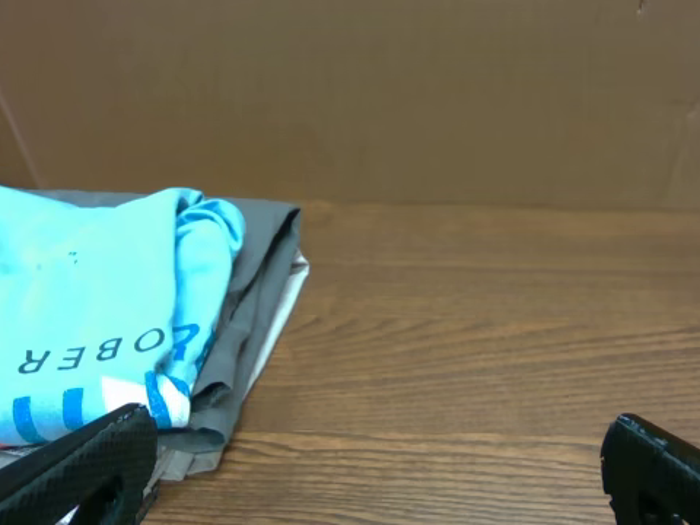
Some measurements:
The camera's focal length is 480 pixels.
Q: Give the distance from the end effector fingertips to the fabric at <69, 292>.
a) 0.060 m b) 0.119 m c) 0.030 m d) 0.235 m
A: d
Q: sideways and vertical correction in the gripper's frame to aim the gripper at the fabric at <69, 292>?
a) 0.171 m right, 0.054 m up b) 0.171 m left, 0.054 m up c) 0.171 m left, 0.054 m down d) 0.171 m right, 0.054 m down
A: c
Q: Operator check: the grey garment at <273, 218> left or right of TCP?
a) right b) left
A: b
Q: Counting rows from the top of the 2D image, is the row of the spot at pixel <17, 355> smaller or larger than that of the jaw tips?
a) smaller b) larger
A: a
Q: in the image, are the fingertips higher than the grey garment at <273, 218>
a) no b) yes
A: a
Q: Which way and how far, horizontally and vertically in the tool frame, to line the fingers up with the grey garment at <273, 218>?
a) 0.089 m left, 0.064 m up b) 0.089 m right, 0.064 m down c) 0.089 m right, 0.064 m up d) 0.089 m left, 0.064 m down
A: d
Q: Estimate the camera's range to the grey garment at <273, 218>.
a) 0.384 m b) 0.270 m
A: a
